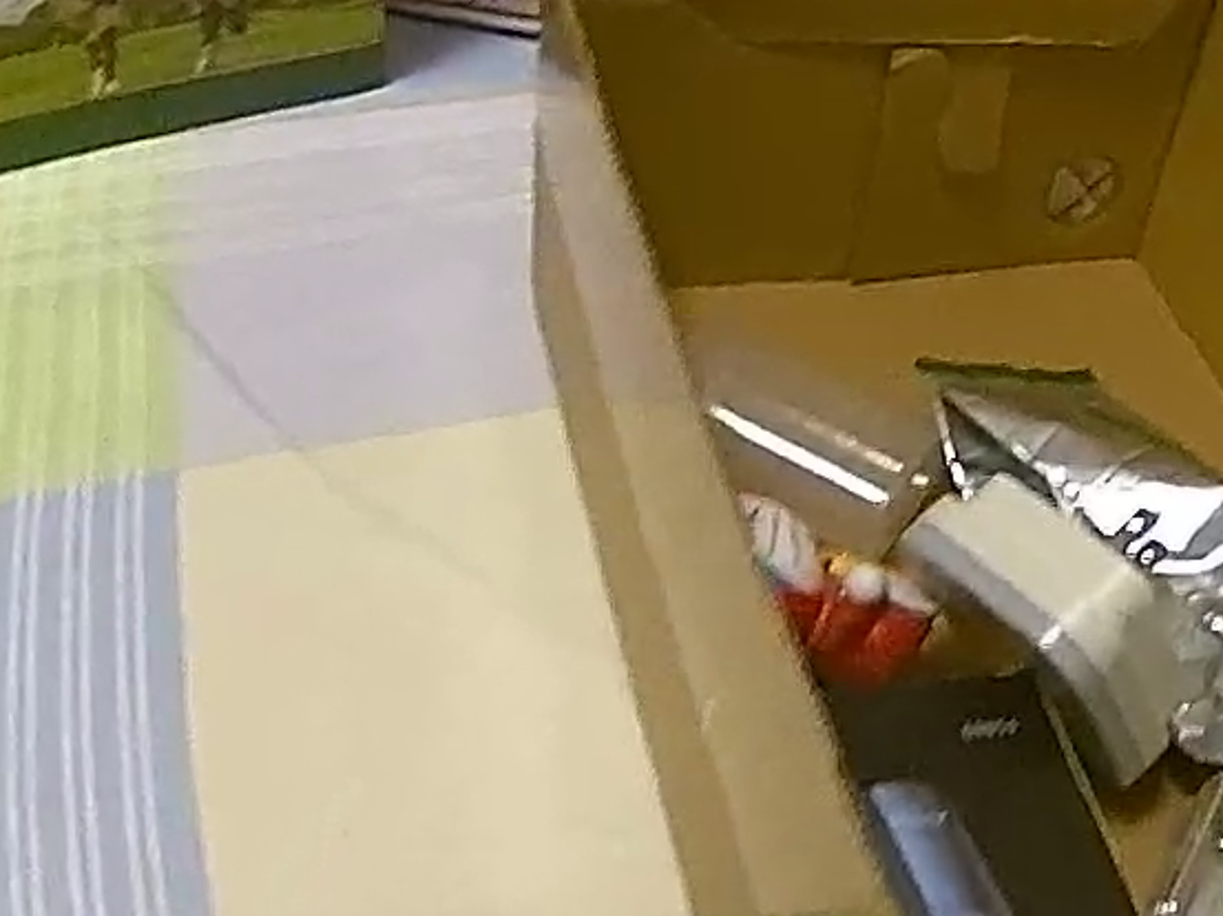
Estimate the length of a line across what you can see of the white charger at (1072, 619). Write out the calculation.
Actual size ~ 7.3 cm
Endpoints: (955, 496), (1173, 725)
Size in the image = sqrt((1173 - 955)**2 + (725 - 496)**2) = 316 px
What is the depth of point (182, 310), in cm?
48.3
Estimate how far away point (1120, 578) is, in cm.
34.9
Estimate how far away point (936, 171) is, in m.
0.495
